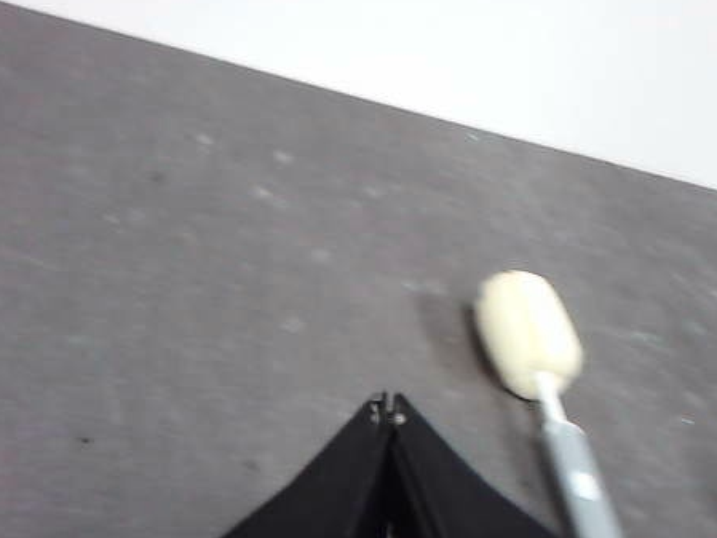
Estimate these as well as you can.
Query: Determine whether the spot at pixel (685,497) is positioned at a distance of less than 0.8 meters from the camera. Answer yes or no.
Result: Yes
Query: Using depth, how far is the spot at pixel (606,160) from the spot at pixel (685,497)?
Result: Best guess: 523 millimeters.
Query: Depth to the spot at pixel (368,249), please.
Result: It's 502 millimeters away.
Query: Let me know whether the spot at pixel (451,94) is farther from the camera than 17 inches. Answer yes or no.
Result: Yes
